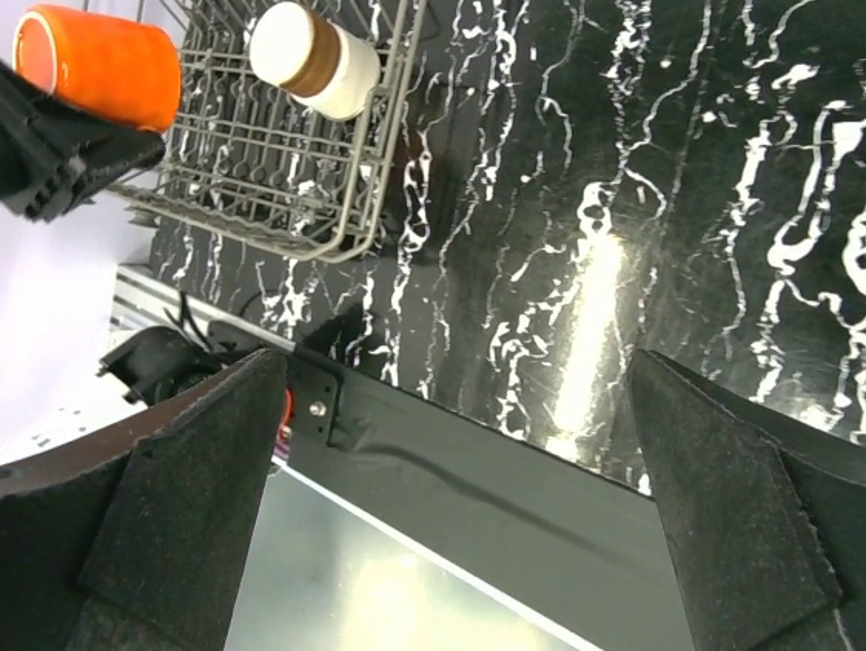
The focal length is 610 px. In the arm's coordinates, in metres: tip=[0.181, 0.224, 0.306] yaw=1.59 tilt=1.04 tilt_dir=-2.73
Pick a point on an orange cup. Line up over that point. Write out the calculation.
Orange cup: pixel (111, 65)
Where the gripper would land: (709, 333)
Gap right in the image ≈ -0.355 m
Gap up in the image ≈ 0.196 m
Image right, in the arm's axes = (cos(yaw), sin(yaw)) = (cos(1.59), sin(1.59)) = (-0.019, 1.000)
Image up, in the arm's axes = (-sin(yaw), cos(yaw)) = (-1.000, -0.019)
Move = gap right × image right + gap up × image up = -0.355 × (-0.019, 1.000) + 0.196 × (-1.000, -0.019) = (-0.189, -0.359) m
New position = tip + move = (0.181, 0.224) + (-0.189, -0.359) = (-0.008, -0.135) m
Length of the move = √((-0.189)² + (-0.359)²) = 0.406 m
Lined up before moving (within 0.02 m)? 0.406 ≥ 0.02, so no
